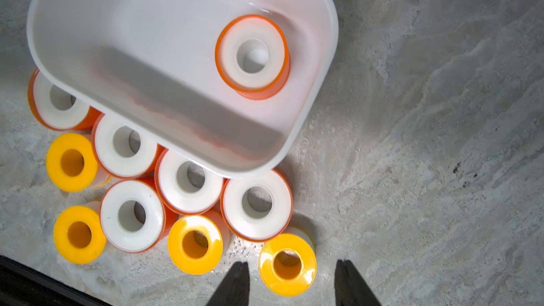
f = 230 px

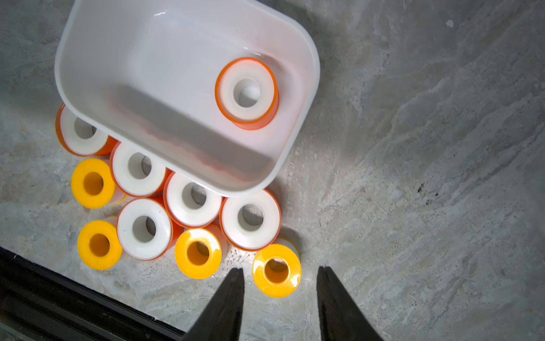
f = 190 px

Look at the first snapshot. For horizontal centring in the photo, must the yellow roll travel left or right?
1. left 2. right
2
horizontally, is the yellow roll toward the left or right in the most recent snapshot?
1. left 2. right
1
